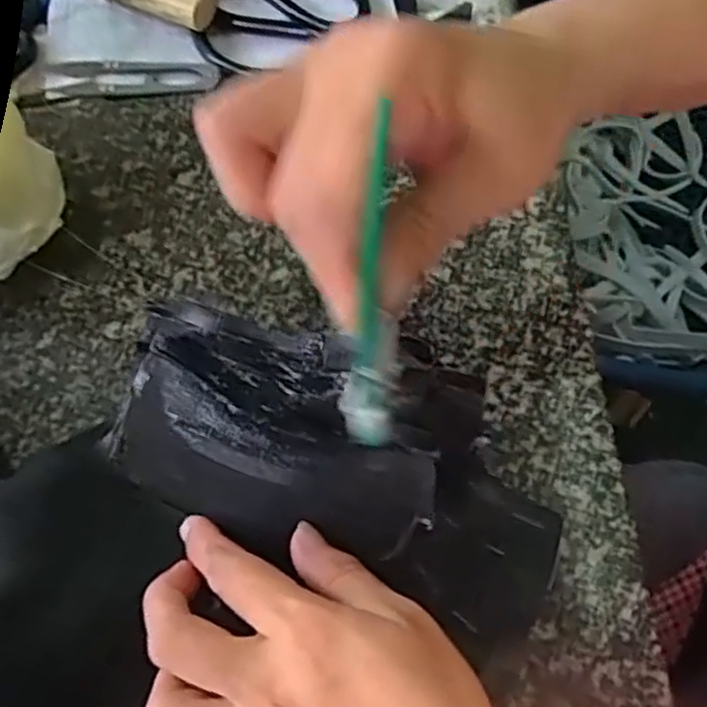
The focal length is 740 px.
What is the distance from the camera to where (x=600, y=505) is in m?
0.312

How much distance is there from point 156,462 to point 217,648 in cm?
7.9

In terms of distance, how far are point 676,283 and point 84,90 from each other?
0.513 m

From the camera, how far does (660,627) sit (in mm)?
395

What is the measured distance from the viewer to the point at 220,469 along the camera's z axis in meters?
0.280

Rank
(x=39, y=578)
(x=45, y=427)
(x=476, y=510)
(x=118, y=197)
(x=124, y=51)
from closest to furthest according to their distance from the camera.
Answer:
(x=39, y=578), (x=476, y=510), (x=45, y=427), (x=118, y=197), (x=124, y=51)

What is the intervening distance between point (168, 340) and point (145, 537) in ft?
0.253

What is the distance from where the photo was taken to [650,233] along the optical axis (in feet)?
2.393

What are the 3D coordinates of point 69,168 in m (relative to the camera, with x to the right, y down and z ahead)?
(-0.156, -0.102, 0.407)

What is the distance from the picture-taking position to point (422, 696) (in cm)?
22.2

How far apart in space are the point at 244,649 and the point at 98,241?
0.763 ft

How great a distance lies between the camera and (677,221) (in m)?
0.734

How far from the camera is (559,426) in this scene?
32.8cm

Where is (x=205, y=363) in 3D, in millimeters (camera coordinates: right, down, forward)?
(-56, 4, 281)

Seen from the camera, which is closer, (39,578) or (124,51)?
(39,578)

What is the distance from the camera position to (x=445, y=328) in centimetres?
35.1

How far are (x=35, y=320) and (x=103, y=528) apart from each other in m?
0.132

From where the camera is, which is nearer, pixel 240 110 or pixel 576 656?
pixel 240 110

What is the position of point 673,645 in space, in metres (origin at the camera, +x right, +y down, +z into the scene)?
(0.170, 0.155, 0.394)

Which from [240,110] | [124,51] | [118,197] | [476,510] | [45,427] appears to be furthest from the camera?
[124,51]

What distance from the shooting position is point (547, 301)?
35.5 cm

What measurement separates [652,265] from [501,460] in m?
0.424

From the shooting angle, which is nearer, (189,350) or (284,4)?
(189,350)
